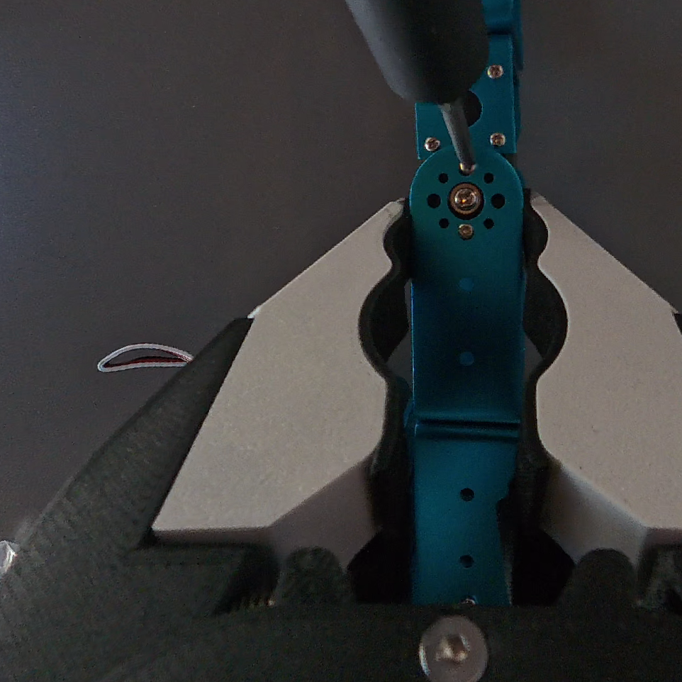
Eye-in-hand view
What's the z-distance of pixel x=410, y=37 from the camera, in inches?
In this image, the depth of pixel x=410, y=37 is roughly 2.4in.
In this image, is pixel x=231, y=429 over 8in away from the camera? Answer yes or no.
No
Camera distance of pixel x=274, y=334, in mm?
The camera is separated from pixel x=274, y=334 by 96mm.
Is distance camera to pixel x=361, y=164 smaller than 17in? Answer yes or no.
Yes
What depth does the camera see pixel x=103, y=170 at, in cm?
Pixel x=103, y=170 has a depth from the camera of 23.0cm.
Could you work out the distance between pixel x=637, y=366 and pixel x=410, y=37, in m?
The segment joining pixel x=637, y=366 and pixel x=410, y=37 has a length of 0.055m.
